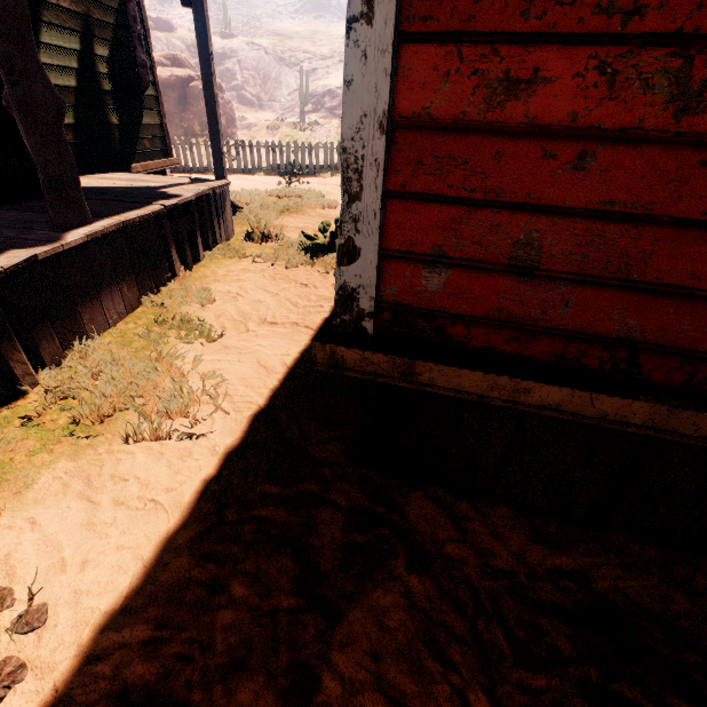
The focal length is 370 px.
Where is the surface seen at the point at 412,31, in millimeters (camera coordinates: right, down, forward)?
(167, -921, 1042)

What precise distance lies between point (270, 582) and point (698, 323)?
77.3 inches

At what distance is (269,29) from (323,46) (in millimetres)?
17592

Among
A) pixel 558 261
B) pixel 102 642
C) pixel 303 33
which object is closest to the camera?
pixel 558 261

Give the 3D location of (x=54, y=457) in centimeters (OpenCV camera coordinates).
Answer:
(-178, 61, 216)

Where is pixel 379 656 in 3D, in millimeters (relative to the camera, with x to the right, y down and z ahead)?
(101, 1197, 1459)

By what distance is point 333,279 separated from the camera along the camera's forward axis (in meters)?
4.72

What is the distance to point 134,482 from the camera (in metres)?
2.05

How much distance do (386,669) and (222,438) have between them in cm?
150

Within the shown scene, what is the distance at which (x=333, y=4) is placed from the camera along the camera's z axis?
224 feet

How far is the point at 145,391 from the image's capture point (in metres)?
2.64

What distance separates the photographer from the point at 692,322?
1.26 metres

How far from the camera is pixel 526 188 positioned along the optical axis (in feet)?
3.85

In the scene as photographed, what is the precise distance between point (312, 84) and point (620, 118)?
57106mm

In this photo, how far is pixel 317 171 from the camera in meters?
12.9

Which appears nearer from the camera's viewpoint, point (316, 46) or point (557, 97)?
point (557, 97)

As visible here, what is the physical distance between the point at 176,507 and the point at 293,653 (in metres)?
0.94

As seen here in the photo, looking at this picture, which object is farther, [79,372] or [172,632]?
[79,372]

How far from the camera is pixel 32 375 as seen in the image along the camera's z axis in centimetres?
263

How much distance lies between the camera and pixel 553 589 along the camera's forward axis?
67.3 inches

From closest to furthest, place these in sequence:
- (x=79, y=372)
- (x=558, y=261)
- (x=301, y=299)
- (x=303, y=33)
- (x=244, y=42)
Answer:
1. (x=558, y=261)
2. (x=79, y=372)
3. (x=301, y=299)
4. (x=244, y=42)
5. (x=303, y=33)

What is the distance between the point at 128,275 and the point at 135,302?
293 mm

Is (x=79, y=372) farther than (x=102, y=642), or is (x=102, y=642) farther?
(x=79, y=372)
